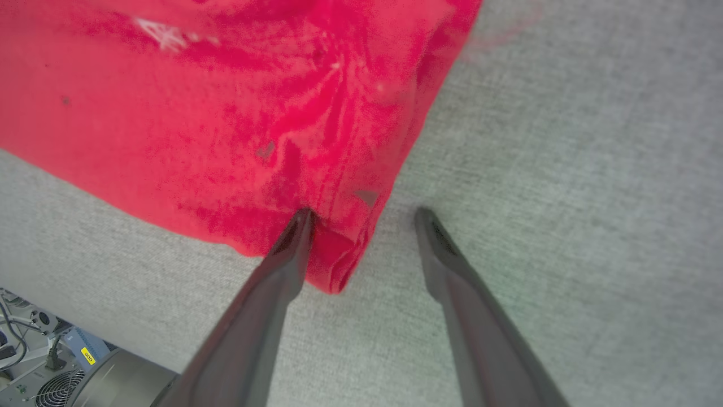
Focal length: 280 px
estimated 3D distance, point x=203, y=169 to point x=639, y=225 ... 141 millimetres
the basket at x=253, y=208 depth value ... Not visible
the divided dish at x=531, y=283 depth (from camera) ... Not found
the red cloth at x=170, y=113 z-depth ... 89 millimetres
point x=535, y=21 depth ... 69 millimetres
